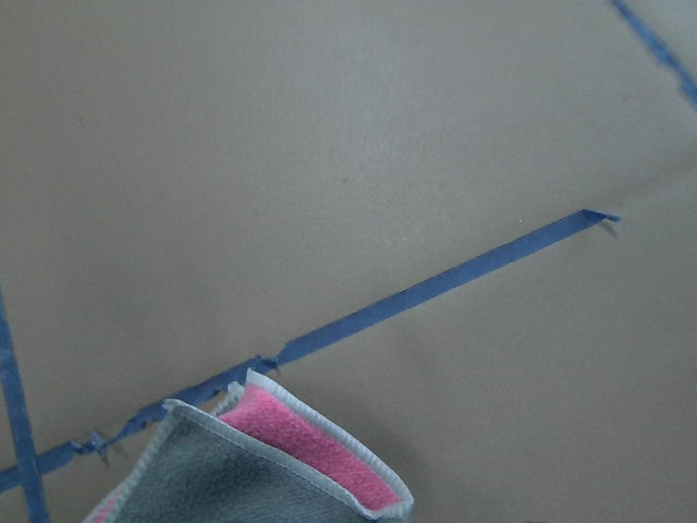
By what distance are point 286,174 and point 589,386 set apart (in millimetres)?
190

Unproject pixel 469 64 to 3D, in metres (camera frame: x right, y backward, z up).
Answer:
(0.072, -0.300, 0.118)

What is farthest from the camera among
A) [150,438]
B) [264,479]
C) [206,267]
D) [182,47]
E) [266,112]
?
[182,47]

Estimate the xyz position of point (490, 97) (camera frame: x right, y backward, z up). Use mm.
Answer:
(82, -291, 96)

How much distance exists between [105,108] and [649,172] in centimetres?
31.8

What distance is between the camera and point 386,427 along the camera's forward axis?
0.780 ft

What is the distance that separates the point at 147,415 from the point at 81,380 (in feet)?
0.14

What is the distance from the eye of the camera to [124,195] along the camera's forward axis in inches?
11.55

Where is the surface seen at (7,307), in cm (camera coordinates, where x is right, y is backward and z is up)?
(-18.8, -27.8, -2.4)

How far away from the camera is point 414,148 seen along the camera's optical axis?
28.6cm

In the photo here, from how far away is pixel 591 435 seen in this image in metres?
0.23

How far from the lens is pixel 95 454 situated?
0.810 ft

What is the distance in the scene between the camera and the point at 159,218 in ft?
0.94

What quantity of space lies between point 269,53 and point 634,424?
0.937 ft

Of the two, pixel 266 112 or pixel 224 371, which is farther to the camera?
pixel 266 112

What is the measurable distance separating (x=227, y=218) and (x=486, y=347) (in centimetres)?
15.5

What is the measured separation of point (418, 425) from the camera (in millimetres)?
237

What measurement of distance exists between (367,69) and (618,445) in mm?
241

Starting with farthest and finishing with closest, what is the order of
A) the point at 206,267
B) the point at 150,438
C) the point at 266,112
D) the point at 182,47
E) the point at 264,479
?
1. the point at 182,47
2. the point at 266,112
3. the point at 206,267
4. the point at 150,438
5. the point at 264,479

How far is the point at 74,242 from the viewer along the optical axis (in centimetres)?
28.7

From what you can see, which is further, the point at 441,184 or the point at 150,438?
the point at 441,184

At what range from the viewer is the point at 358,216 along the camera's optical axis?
275 mm

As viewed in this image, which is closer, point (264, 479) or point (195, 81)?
point (264, 479)
